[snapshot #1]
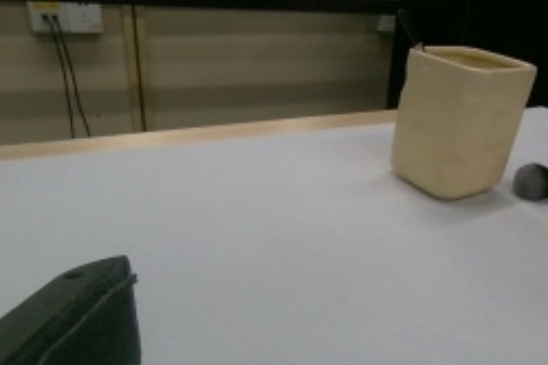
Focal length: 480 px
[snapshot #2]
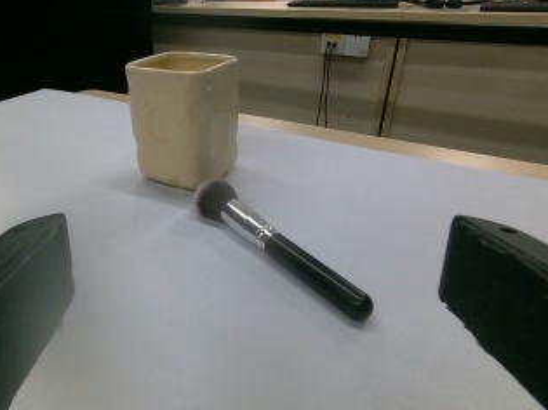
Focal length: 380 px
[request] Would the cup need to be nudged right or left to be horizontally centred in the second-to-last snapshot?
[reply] left
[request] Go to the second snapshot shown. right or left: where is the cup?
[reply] left
